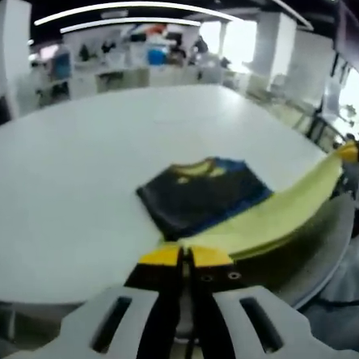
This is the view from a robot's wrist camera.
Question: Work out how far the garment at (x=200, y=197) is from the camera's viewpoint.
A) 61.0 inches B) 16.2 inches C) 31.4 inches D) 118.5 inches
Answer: B)

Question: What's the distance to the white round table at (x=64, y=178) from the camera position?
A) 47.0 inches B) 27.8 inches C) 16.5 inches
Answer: C)

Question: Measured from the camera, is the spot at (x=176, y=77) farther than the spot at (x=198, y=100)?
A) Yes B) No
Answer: A)

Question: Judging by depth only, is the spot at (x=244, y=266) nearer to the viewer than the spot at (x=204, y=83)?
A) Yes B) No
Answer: A)

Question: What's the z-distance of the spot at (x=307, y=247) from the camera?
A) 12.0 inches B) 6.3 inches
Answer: A)

